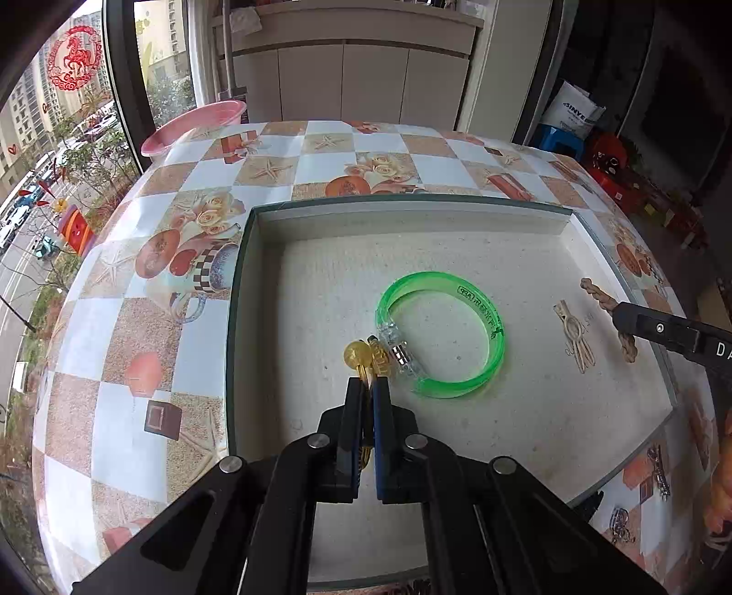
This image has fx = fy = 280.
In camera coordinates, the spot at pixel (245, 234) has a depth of 15.6 centimeters.
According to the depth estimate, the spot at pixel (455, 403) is 14.3 centimeters from the camera.
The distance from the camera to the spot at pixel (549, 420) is 13.8 centimeters.
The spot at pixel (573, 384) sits 15.0 centimeters from the camera.
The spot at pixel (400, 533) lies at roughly 10.6 centimeters from the camera.
